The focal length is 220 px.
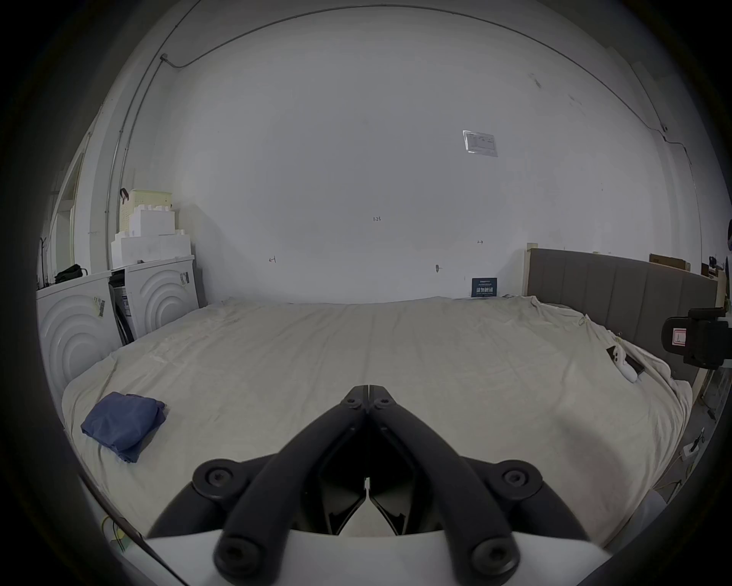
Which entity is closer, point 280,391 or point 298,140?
point 280,391

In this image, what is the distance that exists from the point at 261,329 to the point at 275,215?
0.73 meters

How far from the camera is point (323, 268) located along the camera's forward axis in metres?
1.22

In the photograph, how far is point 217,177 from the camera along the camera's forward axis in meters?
1.12

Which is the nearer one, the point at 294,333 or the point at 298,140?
the point at 294,333

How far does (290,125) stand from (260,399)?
1451mm

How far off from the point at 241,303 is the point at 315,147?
3.372 feet

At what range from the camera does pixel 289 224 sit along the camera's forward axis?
3.851 feet

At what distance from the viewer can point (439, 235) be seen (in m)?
1.14

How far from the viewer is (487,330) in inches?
26.82

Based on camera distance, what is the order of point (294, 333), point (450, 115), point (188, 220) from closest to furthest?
point (294, 333) → point (450, 115) → point (188, 220)

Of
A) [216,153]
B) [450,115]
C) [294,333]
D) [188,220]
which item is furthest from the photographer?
[188,220]

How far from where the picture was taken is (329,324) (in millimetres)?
838

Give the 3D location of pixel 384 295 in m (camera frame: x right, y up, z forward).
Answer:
(0.100, -0.009, 1.228)

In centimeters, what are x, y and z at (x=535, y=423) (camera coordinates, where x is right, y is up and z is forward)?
(31.6, -24.3, 27.4)

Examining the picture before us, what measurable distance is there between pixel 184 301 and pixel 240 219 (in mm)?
639

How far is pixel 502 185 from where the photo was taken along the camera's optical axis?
104.0 centimetres

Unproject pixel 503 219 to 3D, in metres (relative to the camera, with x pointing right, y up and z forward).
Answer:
(0.824, 0.444, 1.086)

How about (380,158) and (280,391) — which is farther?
(380,158)

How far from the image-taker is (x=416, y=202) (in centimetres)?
110.9

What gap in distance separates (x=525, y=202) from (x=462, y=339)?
1079mm

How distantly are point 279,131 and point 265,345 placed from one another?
1271 millimetres

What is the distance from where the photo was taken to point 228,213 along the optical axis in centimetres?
117.4
